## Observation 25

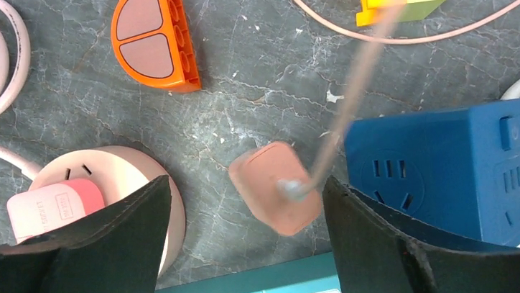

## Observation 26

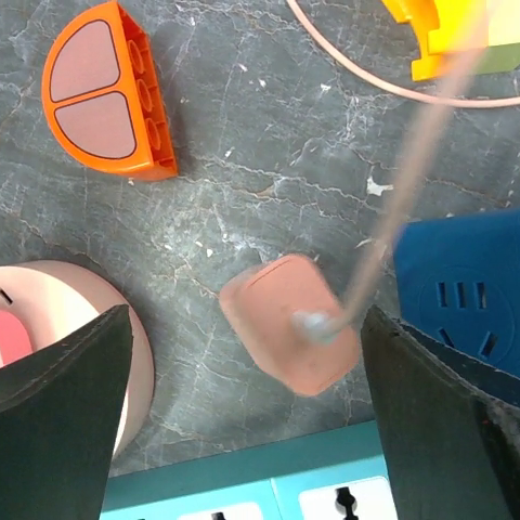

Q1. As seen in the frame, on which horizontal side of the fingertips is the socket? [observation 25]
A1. left

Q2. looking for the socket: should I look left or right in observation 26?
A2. left

